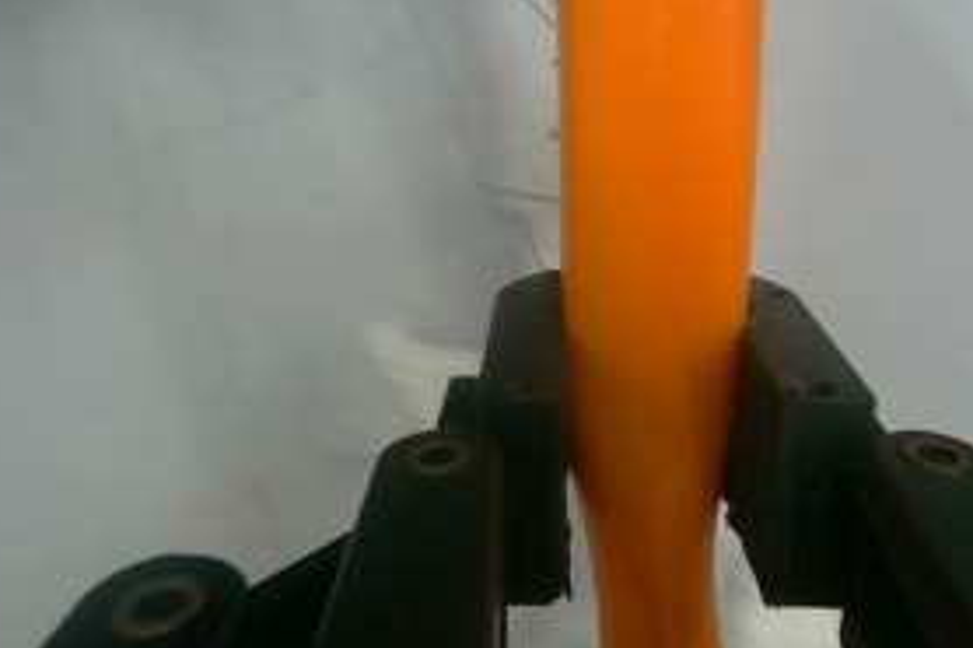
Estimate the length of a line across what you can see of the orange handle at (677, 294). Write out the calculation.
Real size ≈ 2.1 cm
Edges: (565, 294), (747, 294)
Size in the image = 747 - 565 = 182 px
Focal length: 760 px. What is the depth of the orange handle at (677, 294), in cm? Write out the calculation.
Depth = focal length * real size / size in the image = 760 * 2.1 / 182 = 8.8 cm
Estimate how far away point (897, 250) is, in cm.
22.6
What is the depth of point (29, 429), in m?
0.225
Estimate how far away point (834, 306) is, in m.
0.223
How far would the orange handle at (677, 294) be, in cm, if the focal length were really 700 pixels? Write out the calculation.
Depth = focal length * real size / size in the image = 700 * 2.1 / 182 = 8.1 cm
